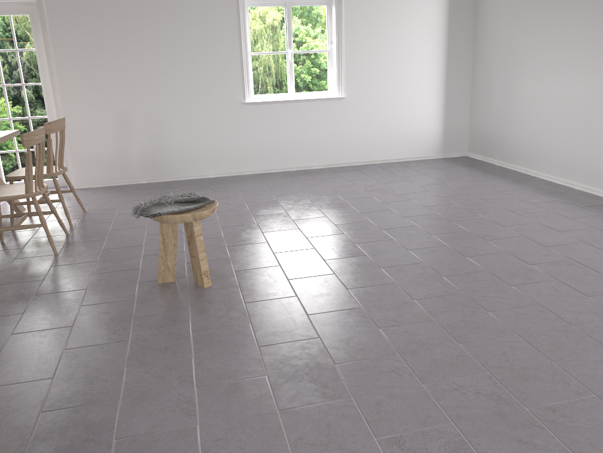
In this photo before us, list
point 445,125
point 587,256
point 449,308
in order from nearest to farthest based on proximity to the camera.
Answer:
point 449,308, point 587,256, point 445,125

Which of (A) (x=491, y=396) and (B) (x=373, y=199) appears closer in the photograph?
(A) (x=491, y=396)

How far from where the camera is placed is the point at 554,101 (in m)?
5.37

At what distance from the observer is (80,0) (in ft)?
18.3

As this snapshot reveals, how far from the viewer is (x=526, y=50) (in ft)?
18.7

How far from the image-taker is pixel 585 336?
98.5 inches

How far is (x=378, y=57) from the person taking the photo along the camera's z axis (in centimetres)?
646

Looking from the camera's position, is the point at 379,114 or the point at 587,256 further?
the point at 379,114

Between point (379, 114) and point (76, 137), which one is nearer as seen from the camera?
point (76, 137)

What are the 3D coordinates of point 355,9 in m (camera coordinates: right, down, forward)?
(0.64, -2.54, 6.24)

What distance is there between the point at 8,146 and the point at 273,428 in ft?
17.7

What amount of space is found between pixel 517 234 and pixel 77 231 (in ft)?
11.6

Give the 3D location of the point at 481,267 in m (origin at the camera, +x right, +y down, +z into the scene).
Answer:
(1.13, 0.26, 3.36)

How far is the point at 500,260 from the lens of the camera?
11.4 feet

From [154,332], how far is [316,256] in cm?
133

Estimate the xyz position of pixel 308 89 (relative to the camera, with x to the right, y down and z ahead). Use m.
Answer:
(0.09, -1.70, 6.58)

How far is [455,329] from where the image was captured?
262cm

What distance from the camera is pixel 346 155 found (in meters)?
6.71

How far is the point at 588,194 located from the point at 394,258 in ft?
8.29

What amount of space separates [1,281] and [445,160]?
5.24m

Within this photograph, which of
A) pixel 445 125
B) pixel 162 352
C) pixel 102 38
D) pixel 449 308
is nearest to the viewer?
pixel 162 352

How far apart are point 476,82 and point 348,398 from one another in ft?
18.4

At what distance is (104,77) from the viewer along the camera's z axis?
5824mm
